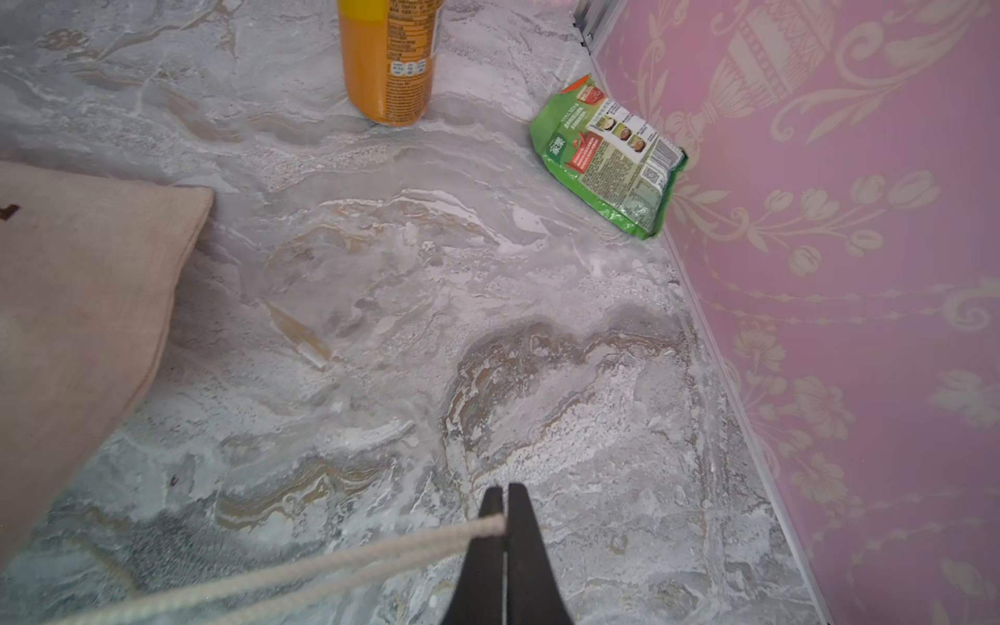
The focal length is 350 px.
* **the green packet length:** 145 millimeters
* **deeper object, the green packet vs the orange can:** The green packet
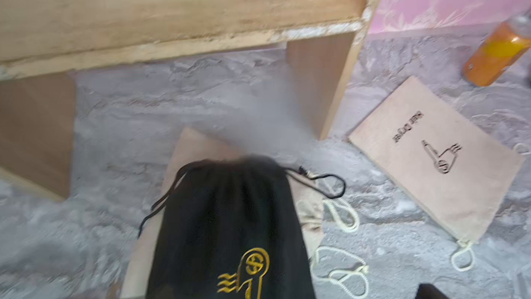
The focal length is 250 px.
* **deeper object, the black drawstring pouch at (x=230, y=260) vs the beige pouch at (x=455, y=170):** The beige pouch
